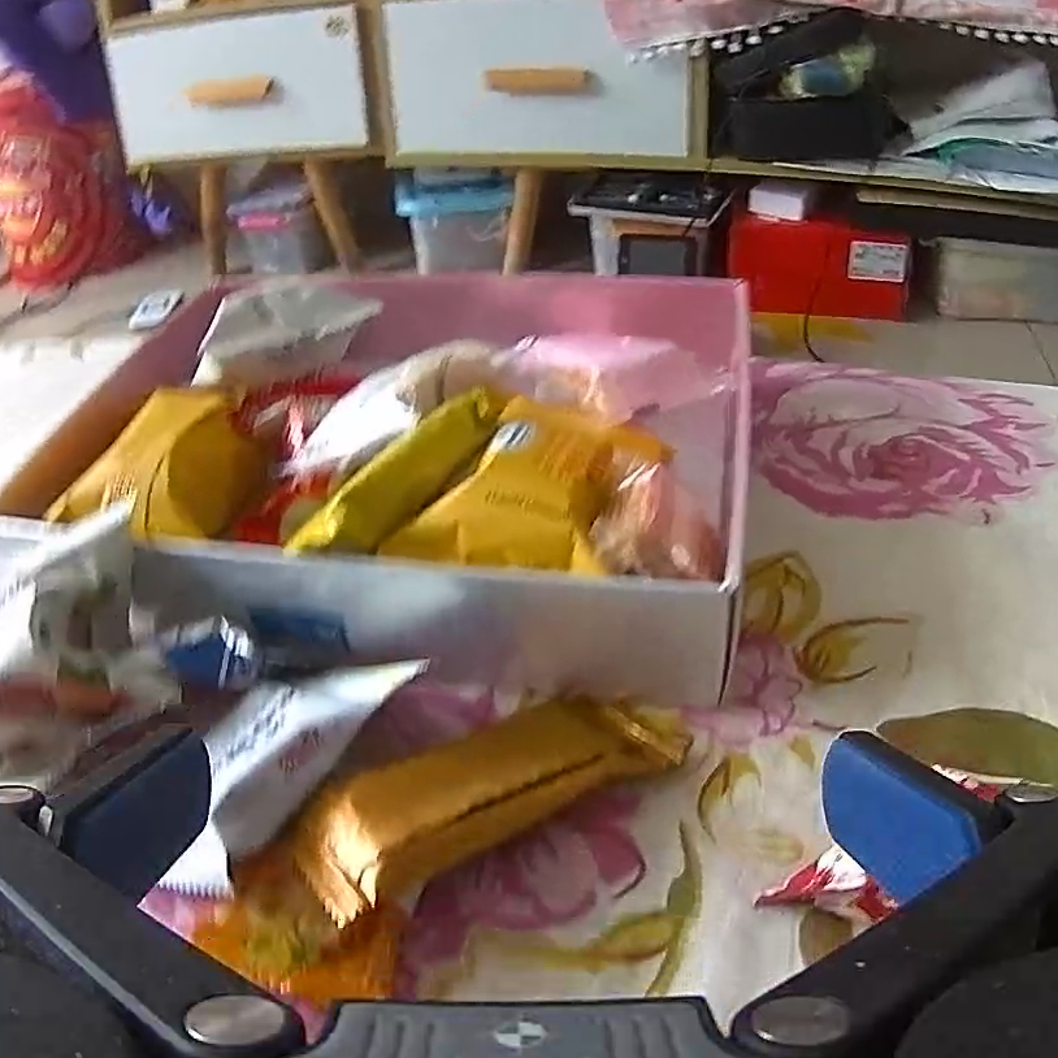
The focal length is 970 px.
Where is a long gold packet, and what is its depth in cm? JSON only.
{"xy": [372, 835], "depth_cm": 21.0}
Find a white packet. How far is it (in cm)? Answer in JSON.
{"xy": [277, 746], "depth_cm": 22.6}
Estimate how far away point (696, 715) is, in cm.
26.8
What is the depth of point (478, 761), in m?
0.233
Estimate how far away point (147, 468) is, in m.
0.303
